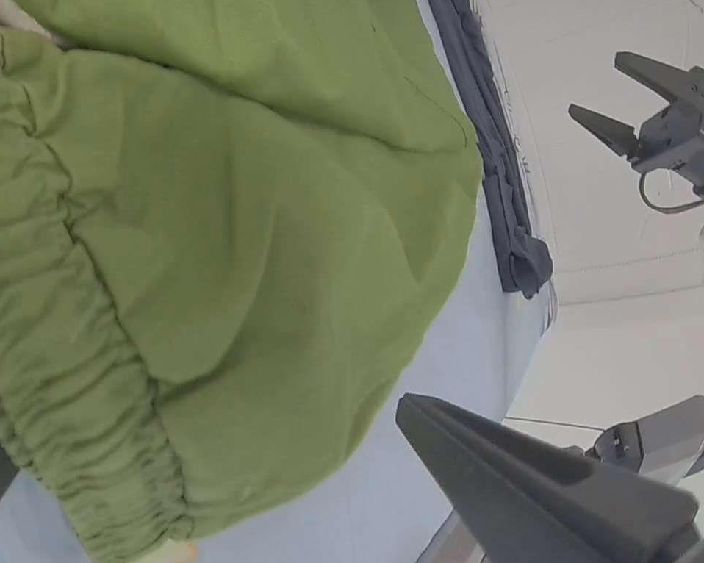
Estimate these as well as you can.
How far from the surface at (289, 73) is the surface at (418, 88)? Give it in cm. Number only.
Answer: 19.2
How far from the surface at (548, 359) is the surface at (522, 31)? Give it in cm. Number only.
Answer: 74.2
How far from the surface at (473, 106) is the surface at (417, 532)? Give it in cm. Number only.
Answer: 50.5
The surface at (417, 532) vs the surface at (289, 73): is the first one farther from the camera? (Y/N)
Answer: Y
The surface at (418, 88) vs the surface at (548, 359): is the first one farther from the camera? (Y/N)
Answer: N
